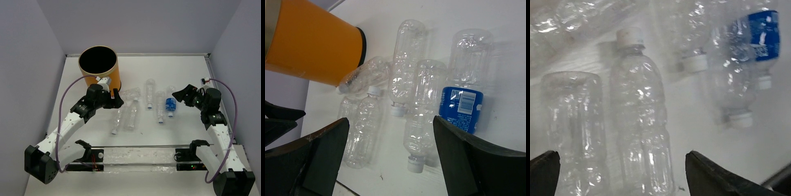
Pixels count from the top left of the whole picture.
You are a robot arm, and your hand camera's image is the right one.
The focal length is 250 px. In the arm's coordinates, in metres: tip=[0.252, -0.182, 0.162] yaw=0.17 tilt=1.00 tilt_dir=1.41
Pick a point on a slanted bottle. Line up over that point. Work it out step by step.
Slanted bottle: pixel (558, 19)
Going straight down, the gripper lands at: (566, 144)
Offset right in the image ~ -0.014 m
Offset up in the image ~ 0.130 m
Image right, in the arm's axes = (cos(yaw), sin(yaw)) = (cos(0.17), sin(0.17)) = (0.986, 0.169)
Image up, in the arm's axes = (-sin(yaw), cos(yaw)) = (-0.169, 0.986)
Move = offset right * image right + offset up * image up = -0.014 * (0.986, 0.169) + 0.130 * (-0.169, 0.986) = (-0.036, 0.126) m
New position = tip + move = (0.252, -0.182) + (-0.036, 0.126) = (0.216, -0.056) m
Length of the move = sqrt((-0.036)**2 + 0.126**2) = 0.131 m
Already lined up (within 0.02 m)? 0.131 >= 0.02, so no
